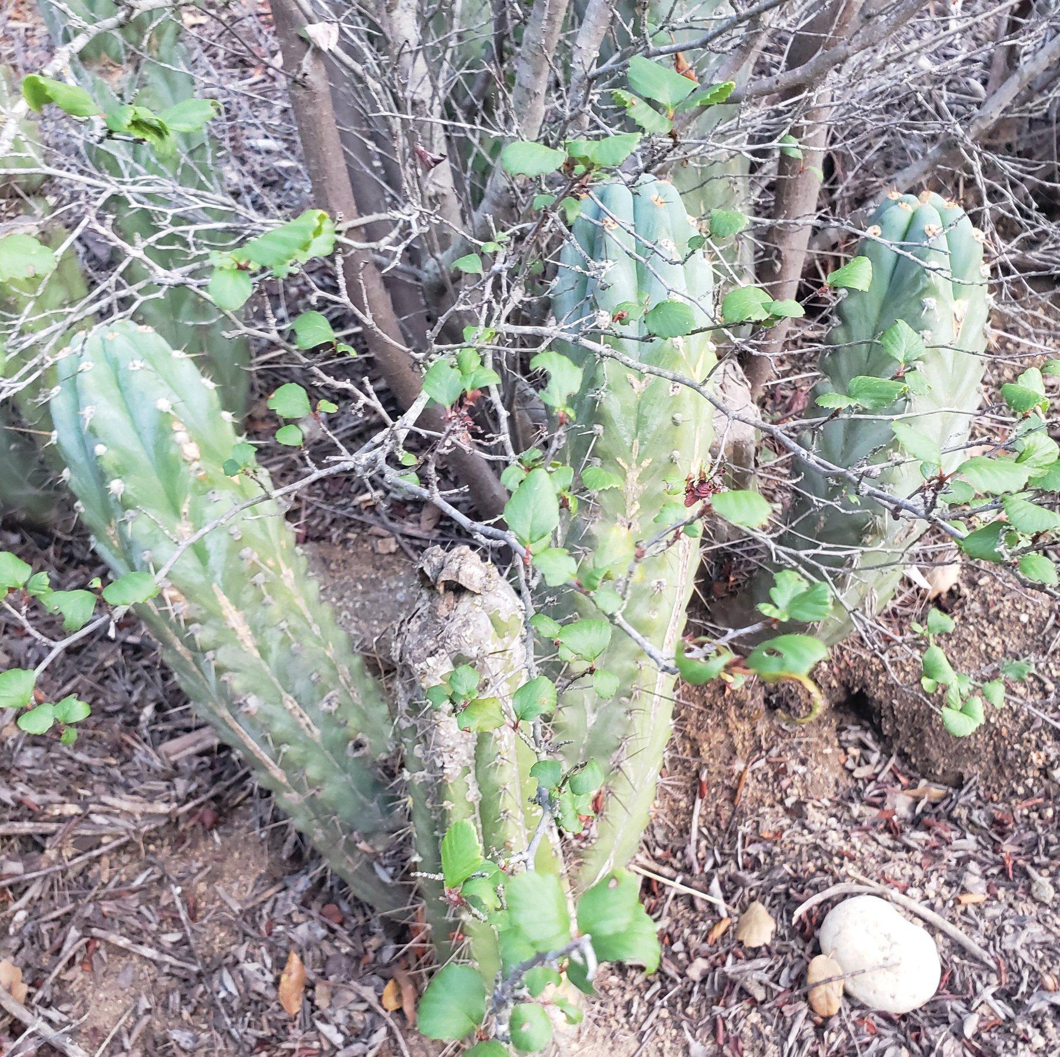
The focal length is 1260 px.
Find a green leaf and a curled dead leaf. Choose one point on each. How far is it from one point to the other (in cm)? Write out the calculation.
Green leaf: pixel (619, 921), depth ≈ 42.6 cm
Curled dead leaf: pixel (824, 986), depth ≈ 70.3 cm
Difference in the image plane ≈ 18.1 cm
Depth difference = 70.3 - 42.6 = 27.7 cm
Total distance = √(difference in the image plane² + depth difference²) = √(18.1² + 27.7²) = 33.1 cm
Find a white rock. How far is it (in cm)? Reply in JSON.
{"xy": [881, 954], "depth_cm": 70.1}
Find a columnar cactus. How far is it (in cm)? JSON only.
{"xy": [633, 479], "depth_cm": 69.2}
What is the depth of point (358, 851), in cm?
71.6
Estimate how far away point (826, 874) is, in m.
0.755
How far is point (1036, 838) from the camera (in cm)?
77.0
